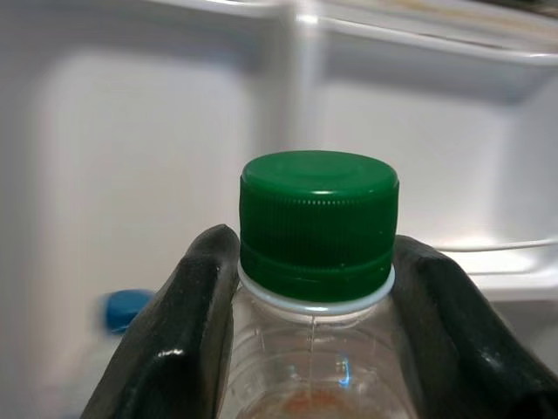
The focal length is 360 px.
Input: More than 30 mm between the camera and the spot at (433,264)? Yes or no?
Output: yes
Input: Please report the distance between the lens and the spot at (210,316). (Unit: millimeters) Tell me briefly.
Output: The camera sees the spot at (210,316) at a depth of 61 mm.
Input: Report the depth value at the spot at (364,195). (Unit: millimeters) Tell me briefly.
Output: In this image, the depth of the spot at (364,195) is roughly 62 mm.
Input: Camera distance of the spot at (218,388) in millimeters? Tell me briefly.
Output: The range from the camera to the spot at (218,388) is 70 mm.
